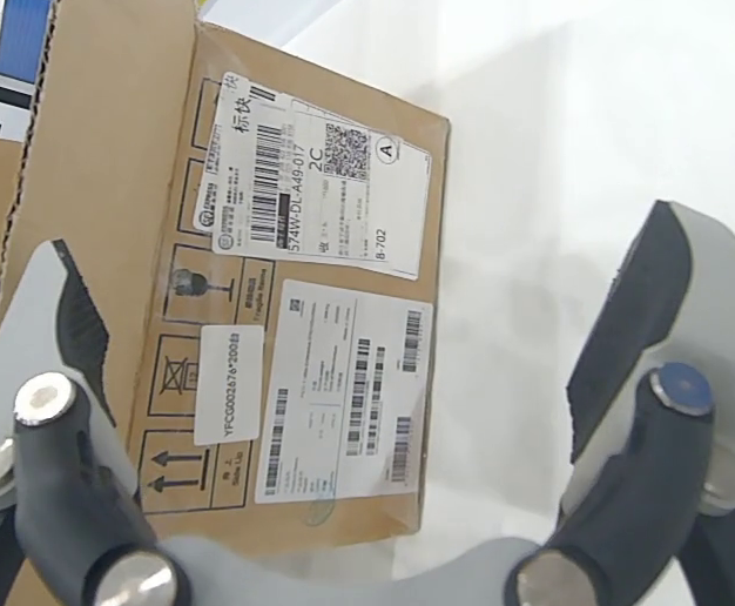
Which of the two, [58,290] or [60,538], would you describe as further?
[58,290]

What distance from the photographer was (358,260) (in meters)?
0.28

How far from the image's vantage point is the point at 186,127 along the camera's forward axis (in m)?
0.23

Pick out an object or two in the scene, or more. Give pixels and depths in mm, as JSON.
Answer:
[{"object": "box", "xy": [307, 317], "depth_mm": 271}]

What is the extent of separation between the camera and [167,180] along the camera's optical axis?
9.00 inches

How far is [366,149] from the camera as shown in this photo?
0.28 metres

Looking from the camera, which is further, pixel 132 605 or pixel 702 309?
pixel 702 309

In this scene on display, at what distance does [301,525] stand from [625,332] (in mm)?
221

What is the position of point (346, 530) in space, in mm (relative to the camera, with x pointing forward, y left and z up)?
(292, 11, -106)

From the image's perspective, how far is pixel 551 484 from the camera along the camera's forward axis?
268 mm

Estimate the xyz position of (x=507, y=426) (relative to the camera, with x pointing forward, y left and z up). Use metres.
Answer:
(0.290, -0.065, -0.061)

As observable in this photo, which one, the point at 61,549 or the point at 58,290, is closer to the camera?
the point at 61,549

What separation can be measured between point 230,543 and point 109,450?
0.19 meters

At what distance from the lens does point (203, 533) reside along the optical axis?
25.5cm

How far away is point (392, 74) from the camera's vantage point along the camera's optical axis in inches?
15.27

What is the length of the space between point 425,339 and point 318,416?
0.07 m

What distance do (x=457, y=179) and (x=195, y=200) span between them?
0.15 m

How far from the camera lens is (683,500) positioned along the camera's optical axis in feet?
0.24
